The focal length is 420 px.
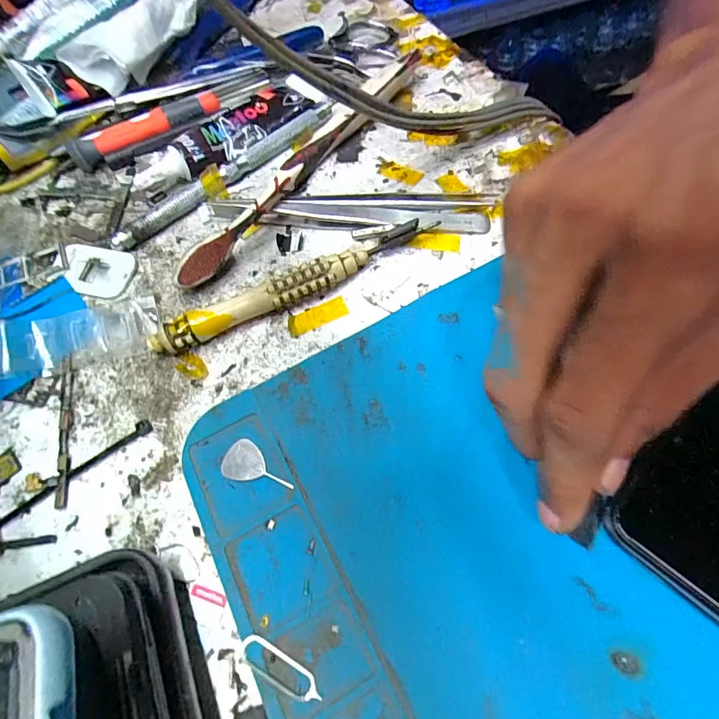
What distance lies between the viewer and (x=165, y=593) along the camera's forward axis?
119mm

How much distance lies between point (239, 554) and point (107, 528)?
4.9 centimetres

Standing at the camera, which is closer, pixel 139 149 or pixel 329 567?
pixel 329 567

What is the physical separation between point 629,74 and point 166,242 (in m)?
1.832

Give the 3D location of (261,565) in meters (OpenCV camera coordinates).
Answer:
(-0.031, 0.066, 0.134)

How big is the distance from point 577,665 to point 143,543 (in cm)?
13.8

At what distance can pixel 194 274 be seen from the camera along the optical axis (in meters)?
0.175

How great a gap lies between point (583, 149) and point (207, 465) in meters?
0.151

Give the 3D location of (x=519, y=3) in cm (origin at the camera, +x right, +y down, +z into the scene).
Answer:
(38.5, -85.8, 101.4)

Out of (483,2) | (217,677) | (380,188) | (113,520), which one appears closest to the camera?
(217,677)

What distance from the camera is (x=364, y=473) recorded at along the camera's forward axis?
146mm

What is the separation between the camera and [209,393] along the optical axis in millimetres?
164

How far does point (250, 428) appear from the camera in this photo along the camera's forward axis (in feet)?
0.506

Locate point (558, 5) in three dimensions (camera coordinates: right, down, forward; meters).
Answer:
(0.501, -0.892, 1.060)

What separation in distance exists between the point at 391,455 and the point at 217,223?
0.140 m

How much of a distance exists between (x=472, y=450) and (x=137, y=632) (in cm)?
10.7

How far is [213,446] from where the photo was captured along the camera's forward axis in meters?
0.153

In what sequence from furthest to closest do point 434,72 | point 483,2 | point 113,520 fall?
point 483,2
point 434,72
point 113,520

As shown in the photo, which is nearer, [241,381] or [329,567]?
[329,567]

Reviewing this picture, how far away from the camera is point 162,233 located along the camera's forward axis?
0.667 feet

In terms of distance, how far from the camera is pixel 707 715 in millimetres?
112

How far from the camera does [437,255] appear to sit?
7.27 inches

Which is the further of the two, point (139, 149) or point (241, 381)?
point (139, 149)
